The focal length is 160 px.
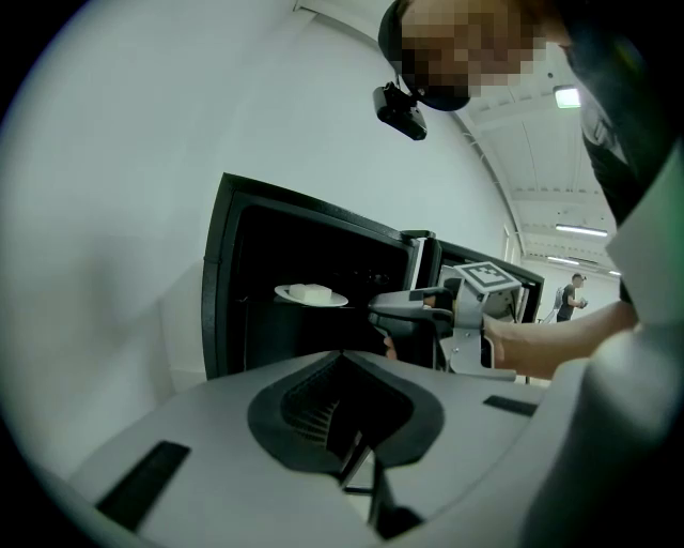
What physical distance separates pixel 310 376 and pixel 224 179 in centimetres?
23.2

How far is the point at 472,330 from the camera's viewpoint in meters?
0.13

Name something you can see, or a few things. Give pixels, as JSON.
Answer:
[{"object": "plate", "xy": [327, 300]}, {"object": "open oven", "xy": [217, 288]}]

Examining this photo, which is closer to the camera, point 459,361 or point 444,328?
point 459,361

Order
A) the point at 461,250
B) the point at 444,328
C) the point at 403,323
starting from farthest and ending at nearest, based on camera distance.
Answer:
the point at 461,250 → the point at 403,323 → the point at 444,328

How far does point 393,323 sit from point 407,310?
0.091 feet

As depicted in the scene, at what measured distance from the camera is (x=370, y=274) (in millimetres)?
371

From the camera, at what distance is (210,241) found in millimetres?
173

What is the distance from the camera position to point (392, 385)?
6.2 centimetres

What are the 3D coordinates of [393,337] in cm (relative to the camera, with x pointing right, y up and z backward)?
(6.9, -8.7, -20.2)

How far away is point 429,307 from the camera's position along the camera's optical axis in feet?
0.57

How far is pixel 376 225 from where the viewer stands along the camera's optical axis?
0.26 m

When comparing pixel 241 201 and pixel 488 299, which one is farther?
pixel 241 201

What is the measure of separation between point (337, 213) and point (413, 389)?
0.735ft

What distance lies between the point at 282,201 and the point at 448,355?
26.3cm

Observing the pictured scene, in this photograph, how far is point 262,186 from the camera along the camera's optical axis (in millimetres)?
181

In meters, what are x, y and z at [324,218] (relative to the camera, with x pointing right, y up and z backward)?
(-0.026, 0.078, -0.225)

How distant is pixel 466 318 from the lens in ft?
0.45
